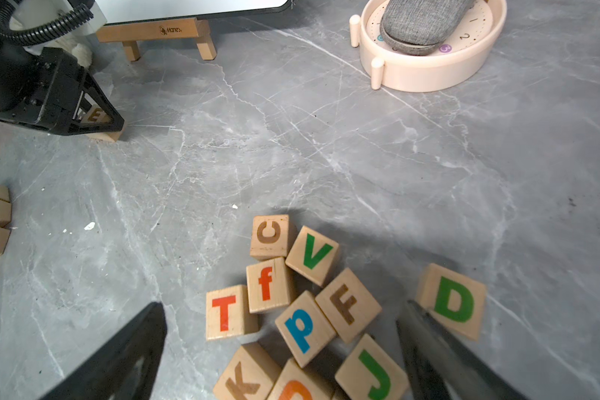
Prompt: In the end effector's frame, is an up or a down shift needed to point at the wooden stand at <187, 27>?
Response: Up.

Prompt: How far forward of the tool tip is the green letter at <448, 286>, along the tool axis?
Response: Approximately 4.5cm.

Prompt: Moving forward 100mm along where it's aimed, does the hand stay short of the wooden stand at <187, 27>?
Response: Yes.

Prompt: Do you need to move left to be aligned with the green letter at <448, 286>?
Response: No.

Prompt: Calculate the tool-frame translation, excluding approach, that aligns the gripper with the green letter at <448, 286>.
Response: Right by 10.4cm, then down by 3.6cm.

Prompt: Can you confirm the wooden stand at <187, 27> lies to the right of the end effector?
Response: No.

